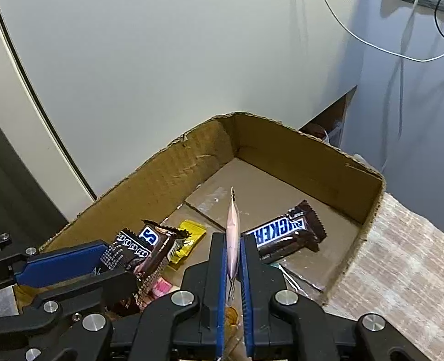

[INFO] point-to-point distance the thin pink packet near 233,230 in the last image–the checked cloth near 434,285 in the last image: 8 inches.
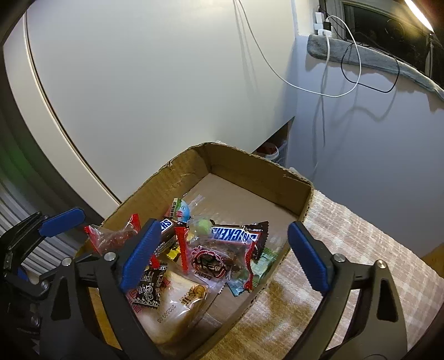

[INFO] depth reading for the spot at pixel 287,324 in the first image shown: 3 inches.
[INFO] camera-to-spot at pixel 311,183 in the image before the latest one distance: 10 inches.
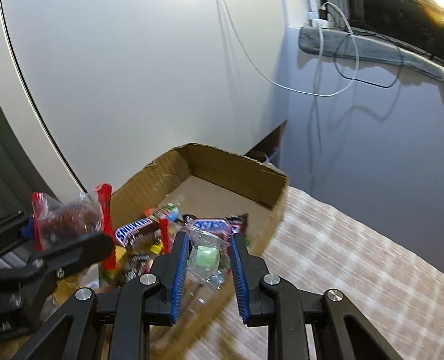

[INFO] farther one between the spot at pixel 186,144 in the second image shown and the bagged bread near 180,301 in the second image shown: The spot at pixel 186,144 in the second image shown.
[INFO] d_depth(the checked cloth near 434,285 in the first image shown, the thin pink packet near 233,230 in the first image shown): 2 inches.
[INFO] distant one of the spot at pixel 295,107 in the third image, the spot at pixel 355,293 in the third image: The spot at pixel 295,107 in the third image.
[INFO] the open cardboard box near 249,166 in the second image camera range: 8 inches.
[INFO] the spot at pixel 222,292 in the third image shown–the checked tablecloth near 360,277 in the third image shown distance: 6 inches.
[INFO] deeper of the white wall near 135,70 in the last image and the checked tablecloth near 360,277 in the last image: The white wall.
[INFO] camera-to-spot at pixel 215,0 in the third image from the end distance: 10 inches.
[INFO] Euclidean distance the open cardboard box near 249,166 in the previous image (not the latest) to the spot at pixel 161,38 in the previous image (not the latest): 9 inches.
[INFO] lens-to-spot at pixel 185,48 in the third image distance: 12 inches.
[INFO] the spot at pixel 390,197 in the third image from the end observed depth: 10 inches.
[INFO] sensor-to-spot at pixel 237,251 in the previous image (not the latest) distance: 6 inches.
